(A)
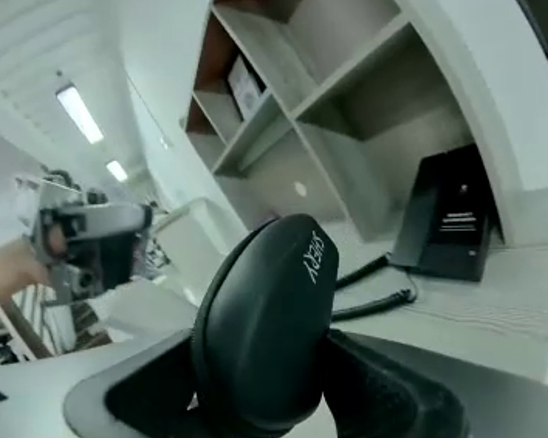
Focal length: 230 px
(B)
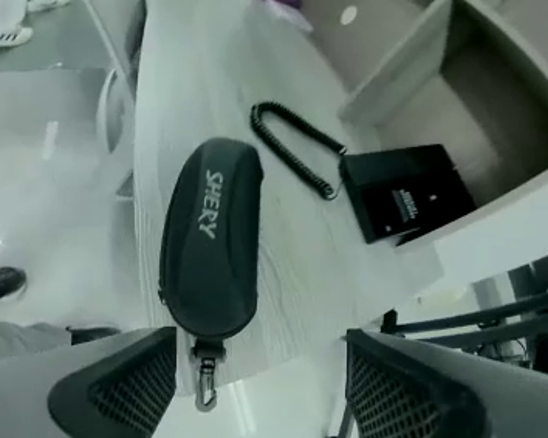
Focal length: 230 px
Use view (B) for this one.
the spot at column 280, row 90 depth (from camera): 35.7 centimeters
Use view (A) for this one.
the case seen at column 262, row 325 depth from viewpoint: 8.7 centimeters
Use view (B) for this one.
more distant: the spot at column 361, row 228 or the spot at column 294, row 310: the spot at column 361, row 228
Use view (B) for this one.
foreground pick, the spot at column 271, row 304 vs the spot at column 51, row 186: the spot at column 271, row 304
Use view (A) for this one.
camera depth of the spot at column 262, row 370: 8.2 centimeters
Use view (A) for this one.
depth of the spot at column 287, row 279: 9.9 centimeters
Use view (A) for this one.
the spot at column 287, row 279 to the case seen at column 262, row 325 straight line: 2.2 centimeters
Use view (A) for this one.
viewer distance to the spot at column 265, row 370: 8.3 centimeters
